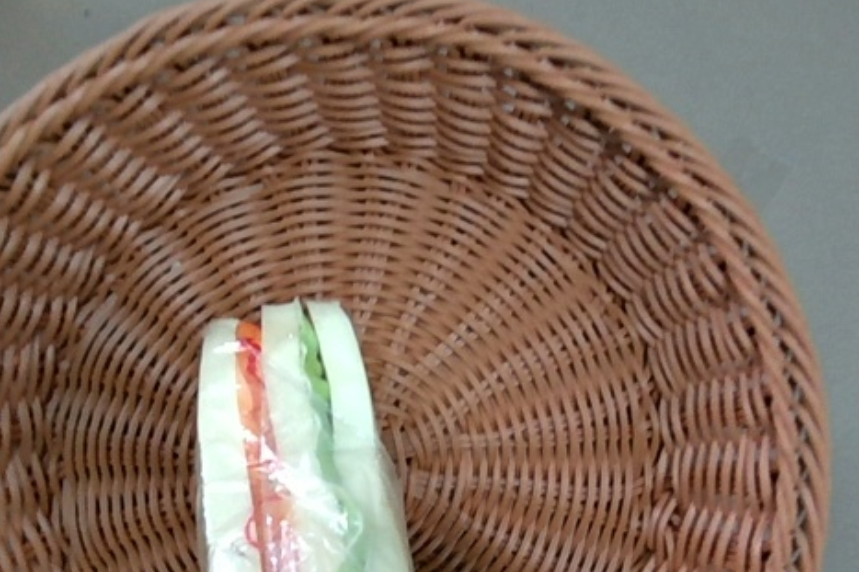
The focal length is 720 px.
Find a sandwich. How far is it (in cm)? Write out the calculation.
Position in the image: (309, 565)
Edge pixels: (204, 562), (407, 548)
Size in pixels = √((407 − 204)² + (562 − 548)²) = 203 px
Actual size ≈ 5.1 cm
Distance from the camera = focal length × actual size / size in pixels = 720 × 5.1 / 203 = 18.1 cm
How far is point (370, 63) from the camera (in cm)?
21.8
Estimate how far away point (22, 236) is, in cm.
22.4
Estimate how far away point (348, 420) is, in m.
0.204
